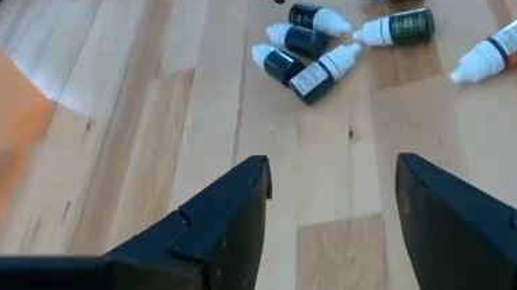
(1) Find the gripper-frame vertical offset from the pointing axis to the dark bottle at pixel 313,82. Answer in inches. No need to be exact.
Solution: down: 1 inch
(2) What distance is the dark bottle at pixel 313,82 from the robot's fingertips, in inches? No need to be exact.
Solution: about 6 inches
